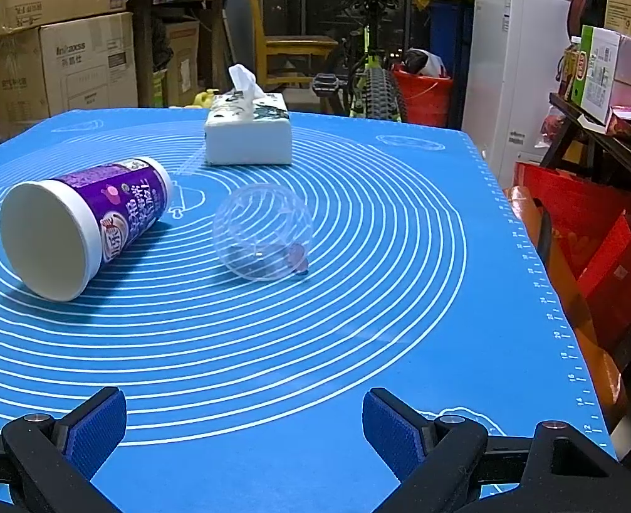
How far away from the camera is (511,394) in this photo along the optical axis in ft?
0.738

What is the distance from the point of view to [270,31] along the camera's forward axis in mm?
2479

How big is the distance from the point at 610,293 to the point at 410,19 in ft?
7.442

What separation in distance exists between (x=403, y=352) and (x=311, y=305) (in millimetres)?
65

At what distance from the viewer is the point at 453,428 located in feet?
0.296

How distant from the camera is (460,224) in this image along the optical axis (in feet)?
1.289

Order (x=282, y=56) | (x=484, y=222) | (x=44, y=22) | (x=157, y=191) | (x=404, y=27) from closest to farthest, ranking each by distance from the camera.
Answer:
(x=157, y=191) < (x=484, y=222) < (x=44, y=22) < (x=282, y=56) < (x=404, y=27)

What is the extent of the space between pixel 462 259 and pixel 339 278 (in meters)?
0.101

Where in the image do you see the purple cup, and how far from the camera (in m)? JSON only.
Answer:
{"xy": [87, 227], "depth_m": 0.244}

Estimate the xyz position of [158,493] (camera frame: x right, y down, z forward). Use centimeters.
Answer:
(-6.1, 9.5, 16.3)

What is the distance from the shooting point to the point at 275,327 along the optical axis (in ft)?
0.858

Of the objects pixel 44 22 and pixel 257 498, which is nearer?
pixel 257 498

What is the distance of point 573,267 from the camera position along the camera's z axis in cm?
94.5

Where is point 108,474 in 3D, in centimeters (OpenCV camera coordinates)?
(-8.5, 9.2, 16.7)

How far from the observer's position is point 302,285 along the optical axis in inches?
11.80

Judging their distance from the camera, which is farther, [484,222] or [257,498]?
[484,222]

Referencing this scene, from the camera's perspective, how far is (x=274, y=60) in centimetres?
209.4

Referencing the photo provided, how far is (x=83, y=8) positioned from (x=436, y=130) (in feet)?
3.189
